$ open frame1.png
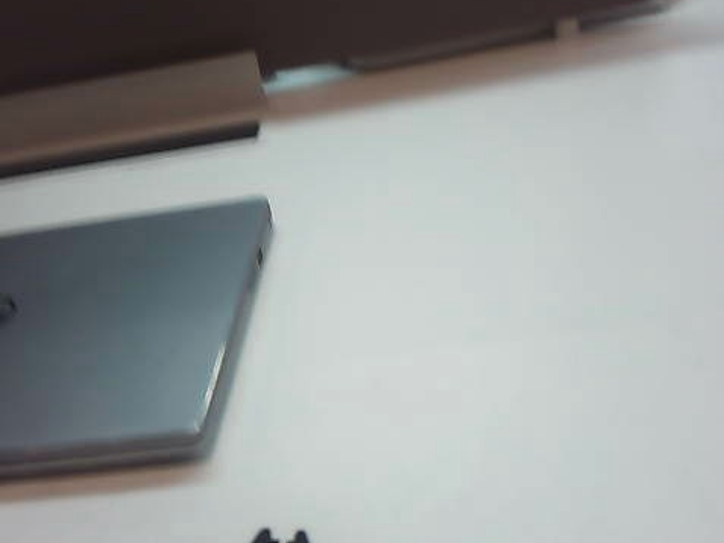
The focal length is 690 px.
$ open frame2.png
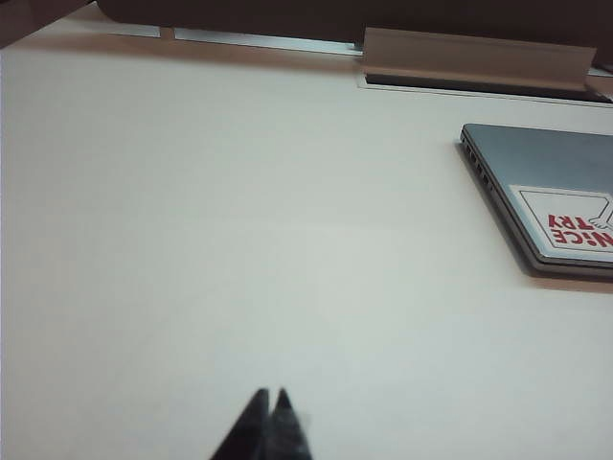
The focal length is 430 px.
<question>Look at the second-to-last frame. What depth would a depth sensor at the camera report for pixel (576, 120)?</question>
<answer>55.7 cm, roughly.</answer>
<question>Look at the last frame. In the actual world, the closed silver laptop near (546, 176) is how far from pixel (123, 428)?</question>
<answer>I'd say 38.6 cm.</answer>
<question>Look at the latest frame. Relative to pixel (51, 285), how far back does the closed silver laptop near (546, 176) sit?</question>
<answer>It's 12.3 cm deeper.</answer>
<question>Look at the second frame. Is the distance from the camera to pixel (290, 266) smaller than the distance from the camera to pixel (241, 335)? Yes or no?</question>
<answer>No.</answer>
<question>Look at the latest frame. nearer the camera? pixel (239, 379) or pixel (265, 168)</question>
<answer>Closer: pixel (239, 379)</answer>
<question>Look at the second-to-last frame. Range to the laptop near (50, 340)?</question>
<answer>Close to 37.8 cm.</answer>
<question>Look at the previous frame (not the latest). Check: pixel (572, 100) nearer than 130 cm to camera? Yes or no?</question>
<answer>Yes.</answer>
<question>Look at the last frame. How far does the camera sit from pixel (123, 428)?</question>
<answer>Close to 20.8 cm.</answer>
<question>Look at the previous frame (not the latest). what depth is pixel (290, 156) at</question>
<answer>Close to 60.1 cm.</answer>
